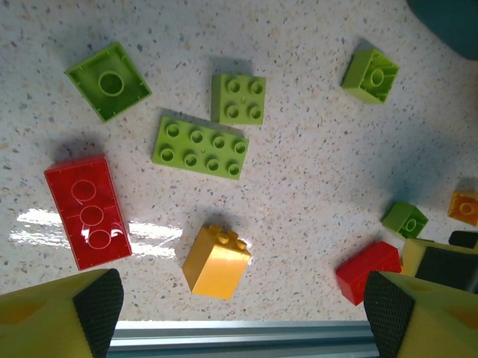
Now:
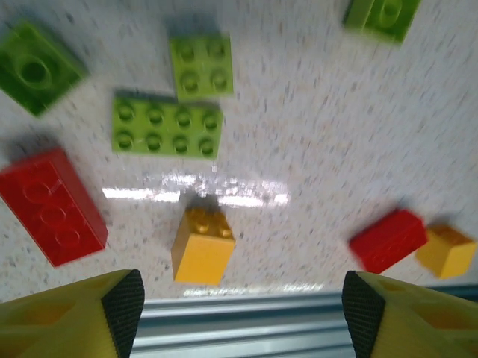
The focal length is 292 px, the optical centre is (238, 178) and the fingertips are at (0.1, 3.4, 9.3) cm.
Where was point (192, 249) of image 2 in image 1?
[213, 261]
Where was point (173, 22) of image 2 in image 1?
[219, 62]
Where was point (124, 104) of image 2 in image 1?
[172, 121]
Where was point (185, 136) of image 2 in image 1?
[217, 157]
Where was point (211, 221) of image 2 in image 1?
[229, 236]
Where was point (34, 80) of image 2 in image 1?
[109, 91]
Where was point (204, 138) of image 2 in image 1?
[232, 160]
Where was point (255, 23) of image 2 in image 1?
[279, 73]
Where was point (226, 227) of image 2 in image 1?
[243, 243]
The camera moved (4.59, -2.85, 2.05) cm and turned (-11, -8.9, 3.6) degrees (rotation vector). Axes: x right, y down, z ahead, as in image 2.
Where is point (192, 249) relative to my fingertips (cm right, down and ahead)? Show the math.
In image 1: (213, 261)
Lens distortion: small
With the camera's turn undone = (213, 261) rotated by (11, 8.9, -3.6) degrees = (262, 203)
Shift in x = 262 - 192 = 70 px
Pixels from centre = 262 - 238 = 24 px
Depth = (focal length × move right - pixels from centre × move ahead) / shift = (292 × 4.59 - 24 × 2.05) / 70 = (1340.28 - 49.2) / 70 = 1291.08 / 70 = 18.4 cm
Right of the camera = (x - centre x) × depth / focal length = (192 - 238) × 18.4 / 292 = -2.9 cm
Down from the camera = (y - centre y) × depth / focal length = (249 - 178) × 18.4 / 292 = 4.5 cm
Offset = (right, down, depth) - fingertips = (-2.9, 4.5, 18.4) - (0.1, 3.4, 9.3) = (-3.0, 1.1, 9.1) cm
Between the fingers? no
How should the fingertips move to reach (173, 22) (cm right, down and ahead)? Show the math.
In image 1: (219, 62)
Lens distortion: small
With the camera's turn undone = (219, 62) rotated by (11, 8.9, -3.6) degrees = (255, -9)
Shift in x = 255 - 173 = 82 px
Pixels from centre = 255 - 238 = 17 px
Depth = (focal length × move right - pixels from centre × move ahead) / shift = (292 × 4.59 - 17 × 2.05) / 82 = (1340.28 - 34.85) / 82 = 1305.43 / 82 = 15.9 cm
Right of the camera ≈ -3.6 cm
Down from the camera ≈ -8.6 cm
Offset = (right, down, depth) - fingertips = (-3.6, -8.6, 15.9) - (0.1, 3.4, 9.3) = (-3.7, -12.0, 6.6) cm
Between the fingers? no
